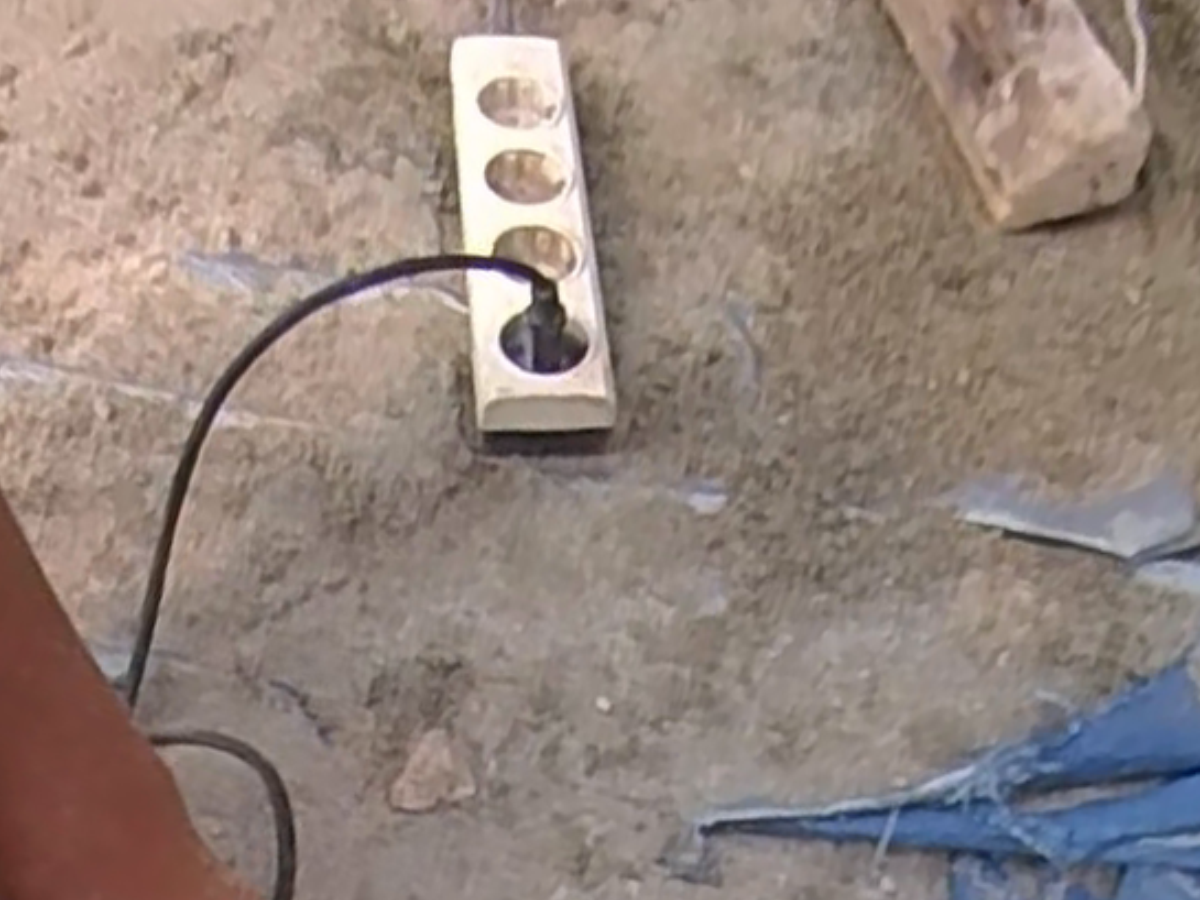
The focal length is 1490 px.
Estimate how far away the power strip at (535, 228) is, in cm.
69.3
